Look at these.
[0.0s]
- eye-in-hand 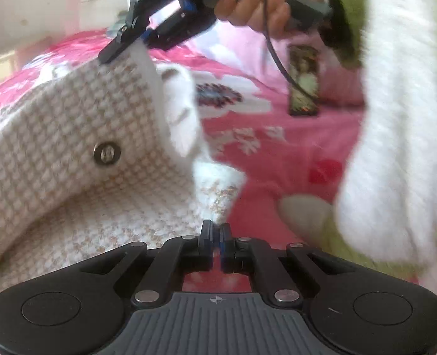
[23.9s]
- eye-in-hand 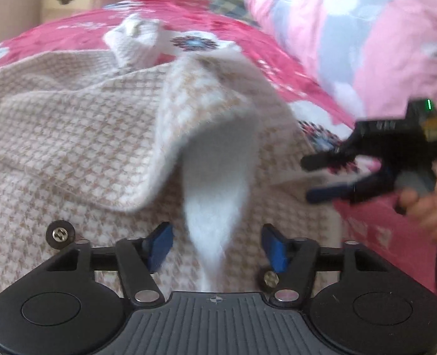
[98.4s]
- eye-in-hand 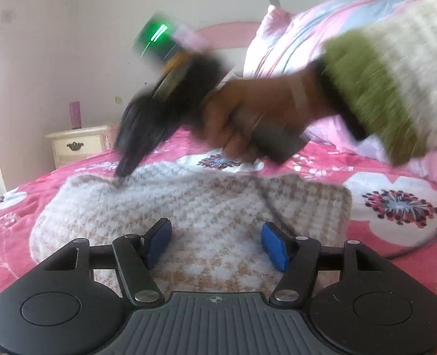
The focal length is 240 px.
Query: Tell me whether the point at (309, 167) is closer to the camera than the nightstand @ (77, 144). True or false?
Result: True
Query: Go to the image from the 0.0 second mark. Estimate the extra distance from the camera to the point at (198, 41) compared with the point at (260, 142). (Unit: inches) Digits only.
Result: 9.8
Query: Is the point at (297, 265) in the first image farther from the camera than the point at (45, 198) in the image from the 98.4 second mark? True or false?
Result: False
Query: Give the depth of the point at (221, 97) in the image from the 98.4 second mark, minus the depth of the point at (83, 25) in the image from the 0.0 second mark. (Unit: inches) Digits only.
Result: -29.0
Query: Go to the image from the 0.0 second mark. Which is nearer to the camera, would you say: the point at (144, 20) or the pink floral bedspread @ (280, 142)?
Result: point at (144, 20)
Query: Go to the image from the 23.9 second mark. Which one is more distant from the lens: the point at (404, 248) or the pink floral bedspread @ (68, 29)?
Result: pink floral bedspread @ (68, 29)
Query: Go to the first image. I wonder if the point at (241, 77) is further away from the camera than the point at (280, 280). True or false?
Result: True
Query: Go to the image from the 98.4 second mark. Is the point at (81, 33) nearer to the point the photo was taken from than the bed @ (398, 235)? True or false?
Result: False
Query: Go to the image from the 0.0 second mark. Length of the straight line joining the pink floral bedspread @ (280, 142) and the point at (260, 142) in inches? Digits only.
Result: 1.3
